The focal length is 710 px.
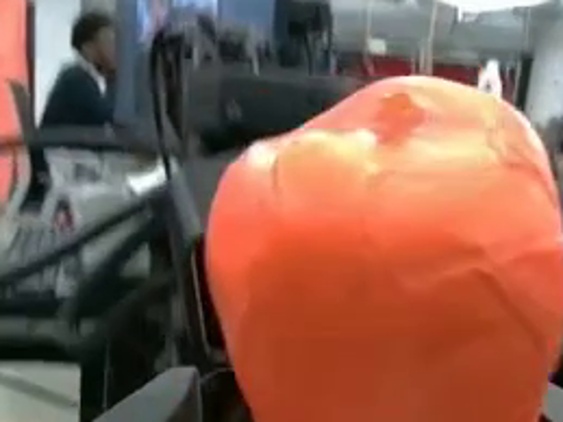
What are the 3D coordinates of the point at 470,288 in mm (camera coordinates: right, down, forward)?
(19, 8, 72)

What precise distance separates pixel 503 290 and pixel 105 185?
51.24 inches

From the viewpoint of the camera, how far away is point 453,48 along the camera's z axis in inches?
211.20

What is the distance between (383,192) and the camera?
0.240 ft

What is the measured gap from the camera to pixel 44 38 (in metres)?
5.001

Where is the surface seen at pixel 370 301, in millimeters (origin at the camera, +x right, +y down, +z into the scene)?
(9, 9, 73)

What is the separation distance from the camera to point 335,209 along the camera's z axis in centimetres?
7.3

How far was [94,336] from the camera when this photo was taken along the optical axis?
872 mm

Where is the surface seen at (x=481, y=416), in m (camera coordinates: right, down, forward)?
(0.022, 0.023, 0.076)

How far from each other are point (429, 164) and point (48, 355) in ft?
2.803

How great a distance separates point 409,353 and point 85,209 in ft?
3.721

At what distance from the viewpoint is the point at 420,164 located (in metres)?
0.075

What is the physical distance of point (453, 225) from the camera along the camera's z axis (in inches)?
2.83

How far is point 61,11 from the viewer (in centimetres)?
497.6

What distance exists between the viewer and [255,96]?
0.768 feet

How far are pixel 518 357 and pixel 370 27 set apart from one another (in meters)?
5.448

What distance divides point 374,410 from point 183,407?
26mm
